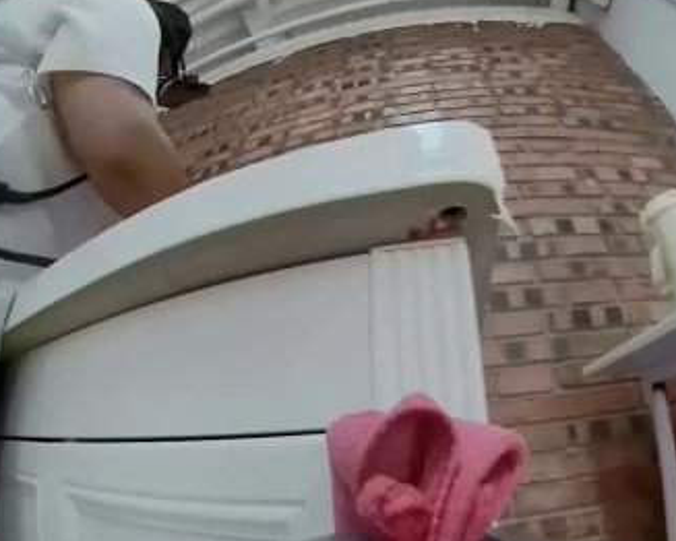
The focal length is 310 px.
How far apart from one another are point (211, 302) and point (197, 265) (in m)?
0.025

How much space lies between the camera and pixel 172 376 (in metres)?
0.188

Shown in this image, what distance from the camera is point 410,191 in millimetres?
146

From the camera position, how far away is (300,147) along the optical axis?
1.123 metres

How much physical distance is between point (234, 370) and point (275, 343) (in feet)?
0.095

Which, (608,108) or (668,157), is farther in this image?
(608,108)

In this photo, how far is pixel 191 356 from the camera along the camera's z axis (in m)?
0.189

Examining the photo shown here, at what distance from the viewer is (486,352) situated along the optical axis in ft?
1.870

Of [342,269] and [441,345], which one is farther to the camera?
[342,269]

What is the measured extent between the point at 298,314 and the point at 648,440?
700 mm

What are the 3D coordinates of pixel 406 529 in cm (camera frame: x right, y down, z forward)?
(1.4, 6.7, 6.2)

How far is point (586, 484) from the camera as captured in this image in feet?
1.177

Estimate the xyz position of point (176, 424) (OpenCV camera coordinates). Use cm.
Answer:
(-10.0, 8.3, 17.0)

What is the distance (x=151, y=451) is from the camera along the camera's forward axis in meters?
0.169

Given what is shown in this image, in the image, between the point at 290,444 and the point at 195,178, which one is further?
the point at 195,178

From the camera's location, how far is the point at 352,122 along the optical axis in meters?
1.113

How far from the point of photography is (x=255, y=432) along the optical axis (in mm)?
148

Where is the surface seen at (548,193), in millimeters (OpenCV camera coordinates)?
(536, -241, 728)

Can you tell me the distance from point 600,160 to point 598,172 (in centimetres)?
6.4

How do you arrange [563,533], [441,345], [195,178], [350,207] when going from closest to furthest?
[441,345]
[350,207]
[563,533]
[195,178]

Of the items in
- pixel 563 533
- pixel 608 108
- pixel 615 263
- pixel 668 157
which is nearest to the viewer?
pixel 563 533

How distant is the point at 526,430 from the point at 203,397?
56.4 centimetres

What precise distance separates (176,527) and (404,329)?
171mm
